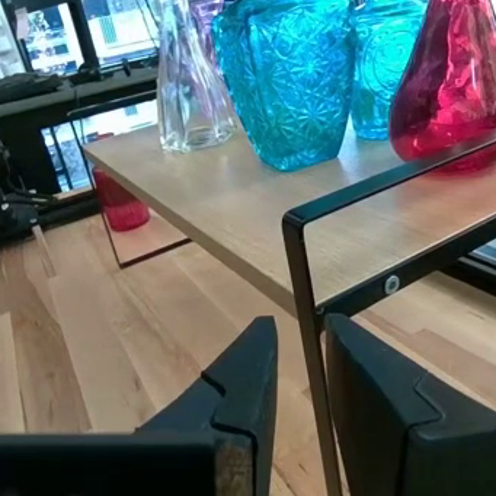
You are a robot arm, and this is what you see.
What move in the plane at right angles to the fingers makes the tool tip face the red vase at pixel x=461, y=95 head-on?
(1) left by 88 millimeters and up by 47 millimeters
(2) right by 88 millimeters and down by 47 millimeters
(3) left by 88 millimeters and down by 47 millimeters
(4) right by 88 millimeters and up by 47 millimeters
4

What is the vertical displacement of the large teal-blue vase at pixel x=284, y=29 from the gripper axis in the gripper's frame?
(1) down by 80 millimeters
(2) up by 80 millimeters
2

